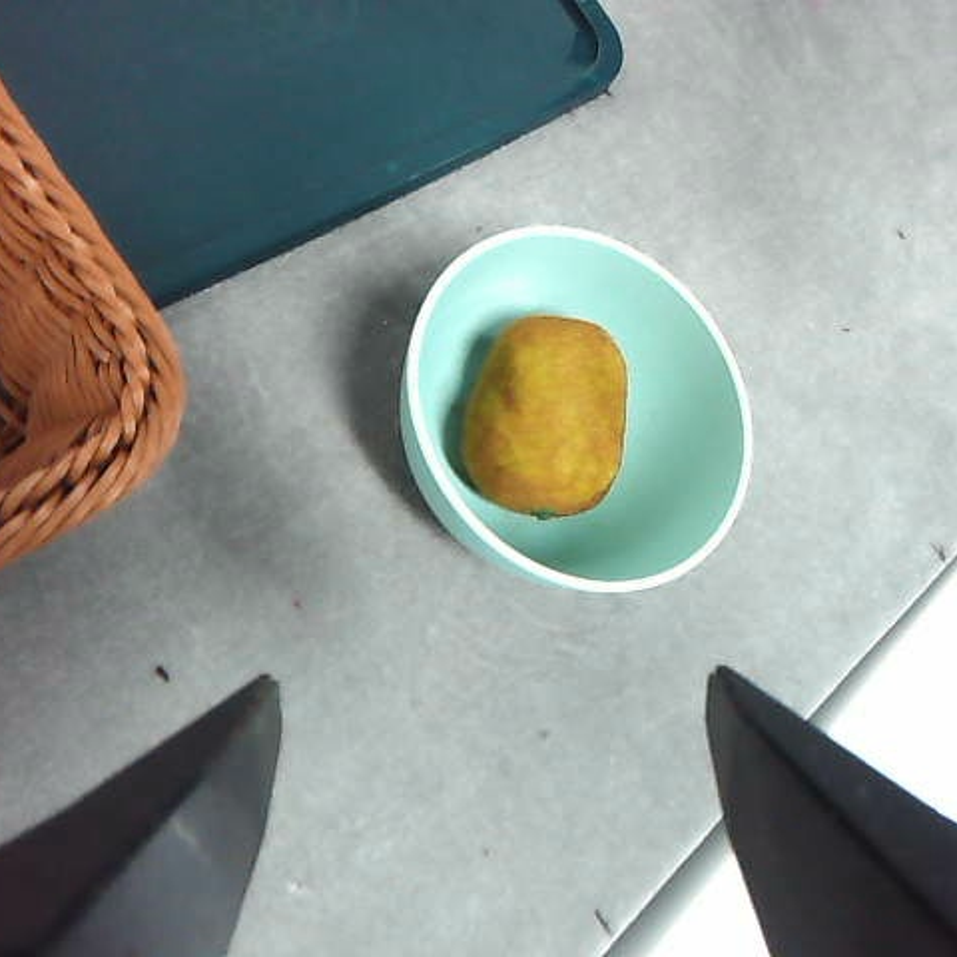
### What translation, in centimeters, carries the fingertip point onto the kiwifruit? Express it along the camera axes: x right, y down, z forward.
1.4, -4.9, 16.2

